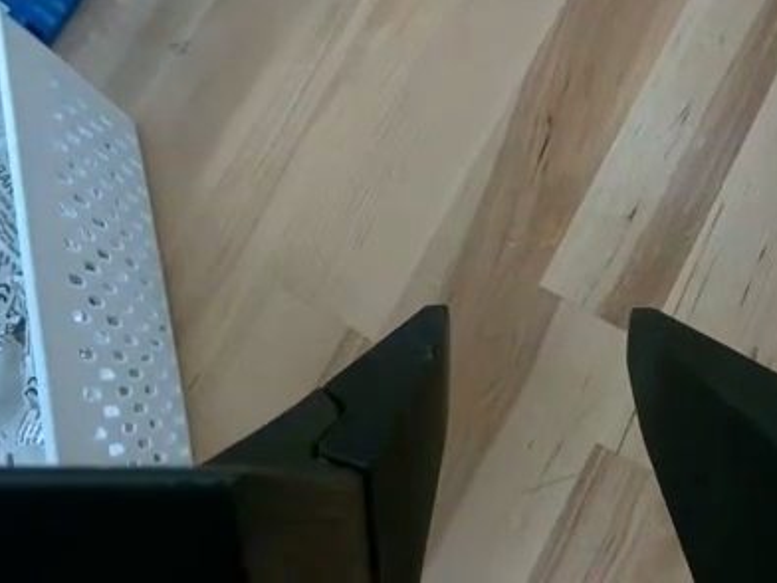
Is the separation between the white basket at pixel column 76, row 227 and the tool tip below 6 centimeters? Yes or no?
no
